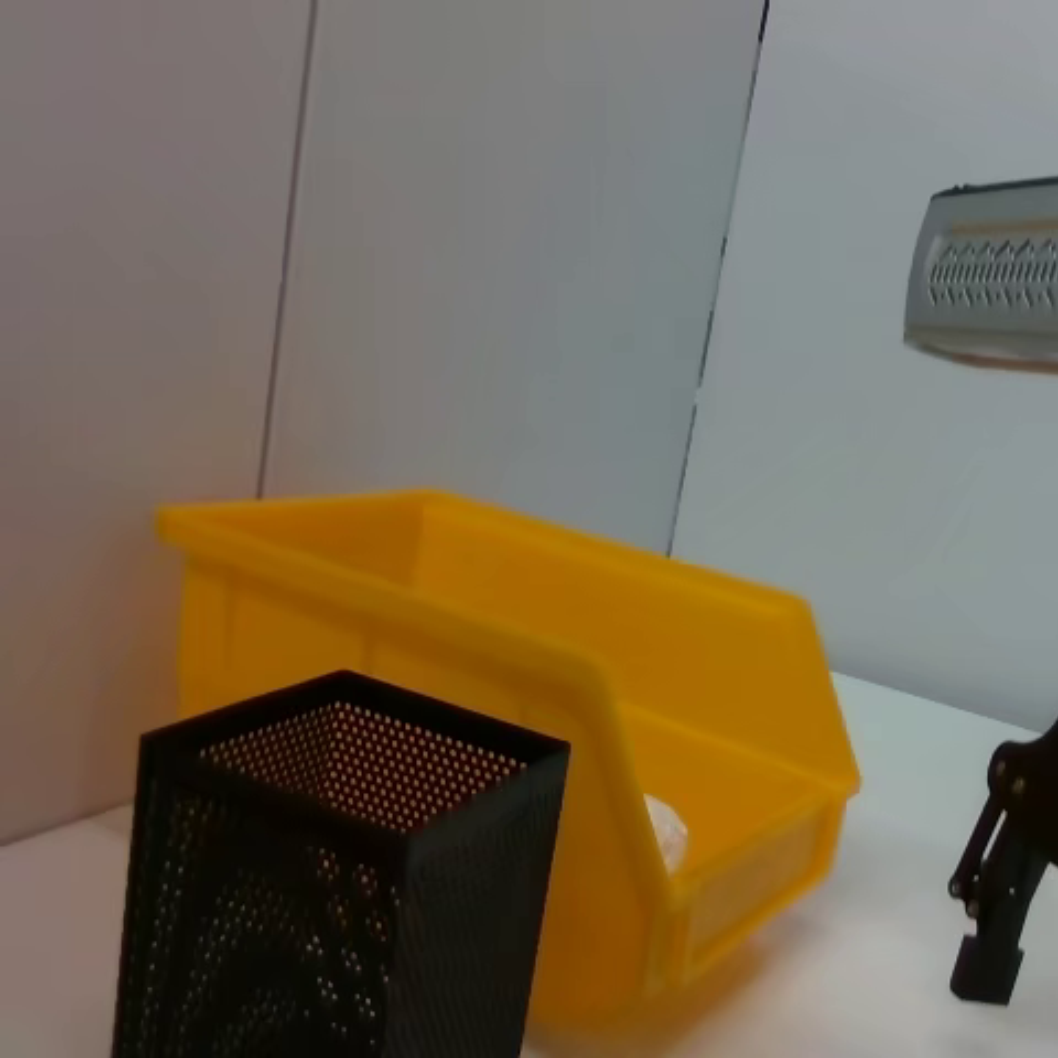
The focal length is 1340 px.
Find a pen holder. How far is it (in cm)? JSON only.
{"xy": [333, 904], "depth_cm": 27.8}
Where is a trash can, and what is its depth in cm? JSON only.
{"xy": [510, 664], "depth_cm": 38.9}
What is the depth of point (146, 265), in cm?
45.3
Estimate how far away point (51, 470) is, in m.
0.438
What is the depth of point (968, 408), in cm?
82.2
